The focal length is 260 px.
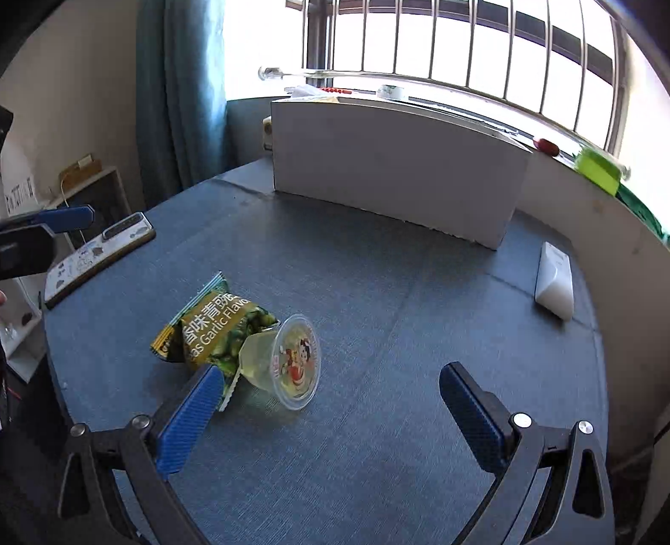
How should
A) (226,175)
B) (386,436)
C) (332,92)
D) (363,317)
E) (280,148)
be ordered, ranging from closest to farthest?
(386,436) < (363,317) < (280,148) < (226,175) < (332,92)

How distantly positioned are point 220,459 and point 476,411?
0.118 m

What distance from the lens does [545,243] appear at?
26.4 cm

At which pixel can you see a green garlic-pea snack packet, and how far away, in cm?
[214, 330], 12.2 cm

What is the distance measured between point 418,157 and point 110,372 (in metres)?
0.316

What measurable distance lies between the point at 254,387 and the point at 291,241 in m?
0.141

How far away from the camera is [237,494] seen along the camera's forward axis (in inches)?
3.31

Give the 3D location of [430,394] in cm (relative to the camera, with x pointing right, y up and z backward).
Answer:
(5.6, -6.9, -13.2)

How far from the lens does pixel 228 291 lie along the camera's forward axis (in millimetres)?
162

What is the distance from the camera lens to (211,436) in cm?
10.6

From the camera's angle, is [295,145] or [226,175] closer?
[295,145]

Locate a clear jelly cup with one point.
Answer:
(287, 362)

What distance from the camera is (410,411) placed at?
12.5cm

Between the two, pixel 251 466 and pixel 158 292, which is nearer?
pixel 251 466

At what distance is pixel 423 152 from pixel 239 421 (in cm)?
26.2

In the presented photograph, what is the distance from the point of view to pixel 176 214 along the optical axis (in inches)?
11.05

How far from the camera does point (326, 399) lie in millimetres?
129

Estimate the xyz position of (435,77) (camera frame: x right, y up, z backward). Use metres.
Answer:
(0.335, 0.652, -0.646)

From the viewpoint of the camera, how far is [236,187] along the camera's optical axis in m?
0.337
